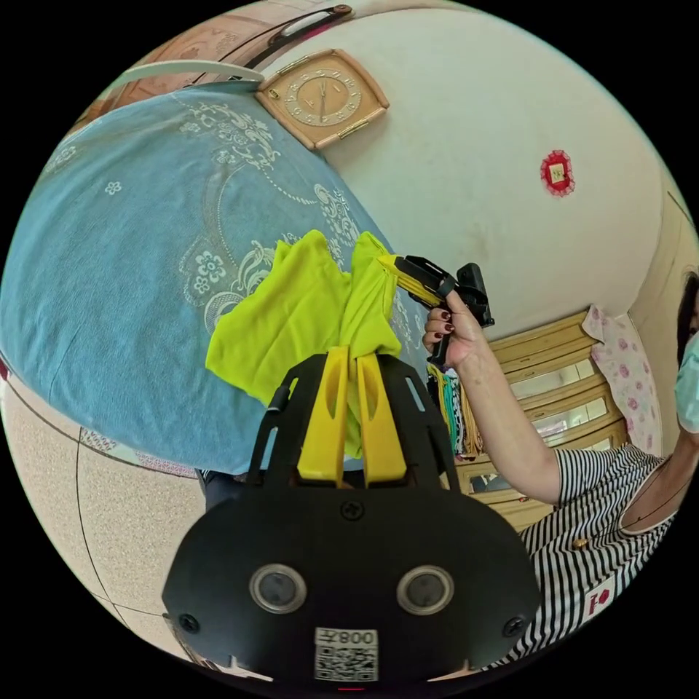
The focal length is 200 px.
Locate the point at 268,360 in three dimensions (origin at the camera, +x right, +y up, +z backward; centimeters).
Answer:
(-9.0, -0.5, -21.0)

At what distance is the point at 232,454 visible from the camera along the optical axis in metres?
0.177

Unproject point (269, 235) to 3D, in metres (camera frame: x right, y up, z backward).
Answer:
(-0.137, 0.199, -0.287)

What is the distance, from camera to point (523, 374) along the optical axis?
1.452 meters

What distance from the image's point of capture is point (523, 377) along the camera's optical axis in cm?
145.2

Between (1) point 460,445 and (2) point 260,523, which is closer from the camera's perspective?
(2) point 260,523

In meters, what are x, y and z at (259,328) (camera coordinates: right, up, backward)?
(-0.102, 0.030, -0.211)

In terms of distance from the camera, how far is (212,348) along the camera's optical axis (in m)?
0.164

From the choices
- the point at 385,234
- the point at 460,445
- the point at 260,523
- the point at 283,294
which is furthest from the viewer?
the point at 385,234

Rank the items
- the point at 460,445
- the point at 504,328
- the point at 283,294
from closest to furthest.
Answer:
1. the point at 283,294
2. the point at 460,445
3. the point at 504,328

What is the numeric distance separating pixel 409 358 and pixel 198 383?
0.712m

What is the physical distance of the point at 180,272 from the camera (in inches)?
6.17

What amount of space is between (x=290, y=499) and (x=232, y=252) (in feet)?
0.926

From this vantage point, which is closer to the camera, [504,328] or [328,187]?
[328,187]

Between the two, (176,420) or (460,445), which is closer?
(176,420)

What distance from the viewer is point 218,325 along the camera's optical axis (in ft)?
0.574

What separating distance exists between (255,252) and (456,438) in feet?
2.967

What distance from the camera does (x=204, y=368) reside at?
167 mm

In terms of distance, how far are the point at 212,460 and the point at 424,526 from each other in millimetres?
209

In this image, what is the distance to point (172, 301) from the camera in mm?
148

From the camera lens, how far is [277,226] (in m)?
0.313

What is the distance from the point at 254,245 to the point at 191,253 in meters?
0.105

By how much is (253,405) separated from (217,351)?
0.071m
